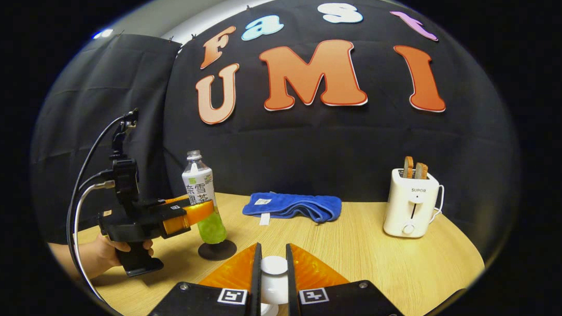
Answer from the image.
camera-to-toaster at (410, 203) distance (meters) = 0.239
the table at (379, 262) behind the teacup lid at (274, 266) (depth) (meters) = 0.101
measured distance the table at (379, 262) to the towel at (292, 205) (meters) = 0.294
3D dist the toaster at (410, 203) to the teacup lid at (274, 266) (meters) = 0.298
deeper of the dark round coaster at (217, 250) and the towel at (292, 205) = towel
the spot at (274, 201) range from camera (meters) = 0.530
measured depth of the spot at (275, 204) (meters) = 0.506
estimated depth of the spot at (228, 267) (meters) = 0.090
